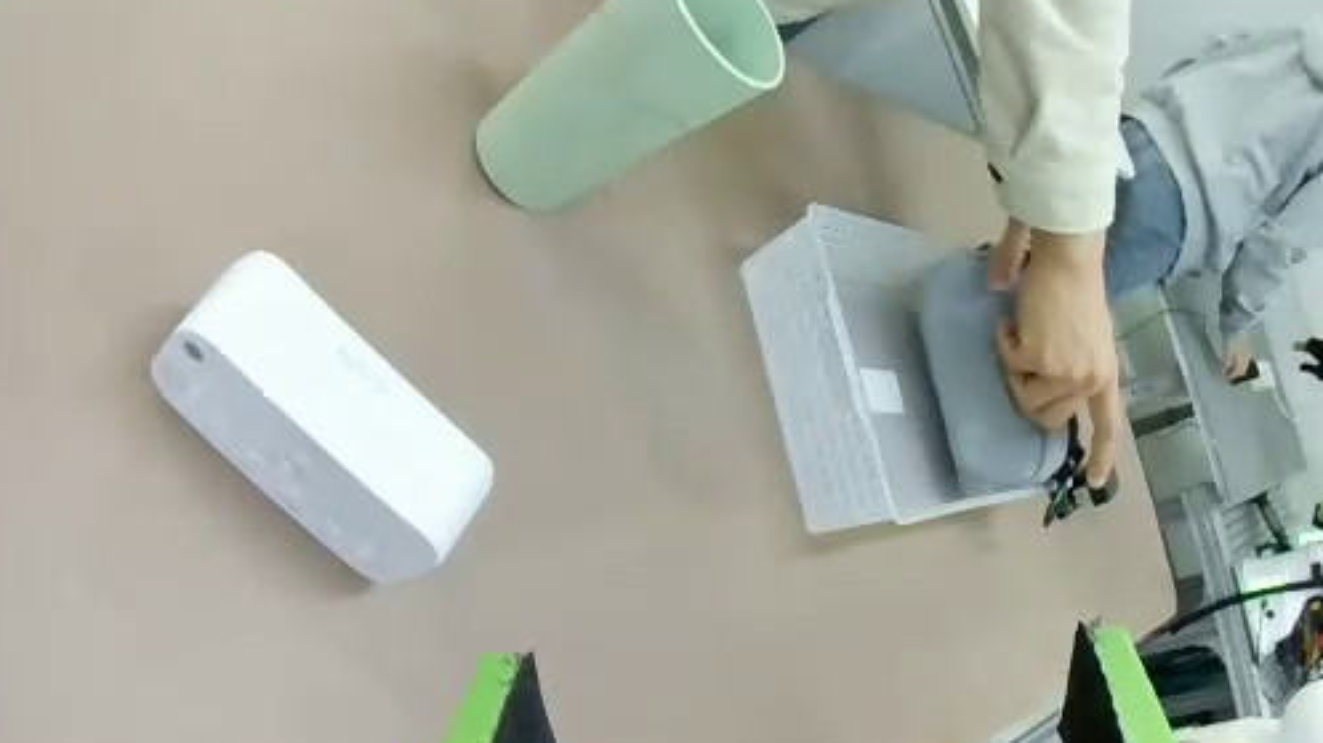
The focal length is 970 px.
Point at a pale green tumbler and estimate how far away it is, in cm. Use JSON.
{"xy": [682, 46], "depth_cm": 42.9}
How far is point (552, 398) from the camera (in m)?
0.507
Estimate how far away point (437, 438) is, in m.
0.363
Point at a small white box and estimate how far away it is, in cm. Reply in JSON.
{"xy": [262, 368], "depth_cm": 31.7}
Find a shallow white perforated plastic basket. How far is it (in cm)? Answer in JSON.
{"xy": [829, 288], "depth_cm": 59.9}
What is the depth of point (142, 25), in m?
0.388
